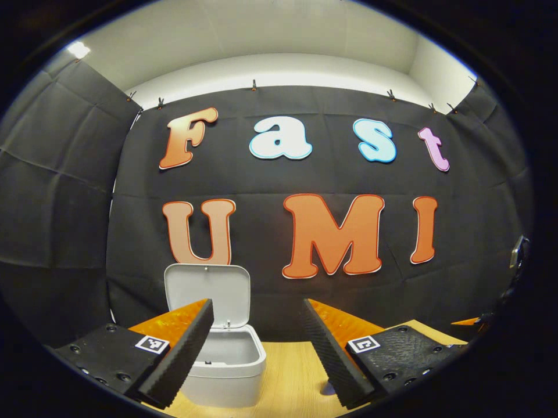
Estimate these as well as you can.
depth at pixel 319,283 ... 63 centimeters.
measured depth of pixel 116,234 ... 61 centimeters.
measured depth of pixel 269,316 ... 62 centimeters.
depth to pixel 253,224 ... 66 centimeters.
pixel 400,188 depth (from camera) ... 65 centimeters.
